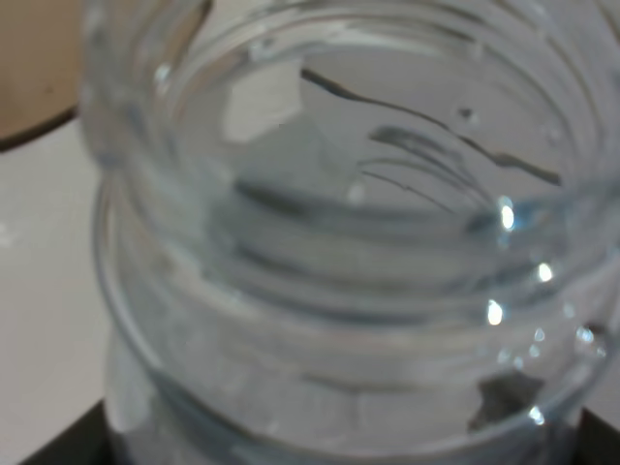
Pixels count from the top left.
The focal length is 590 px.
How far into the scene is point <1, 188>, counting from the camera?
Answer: 22.9 cm.
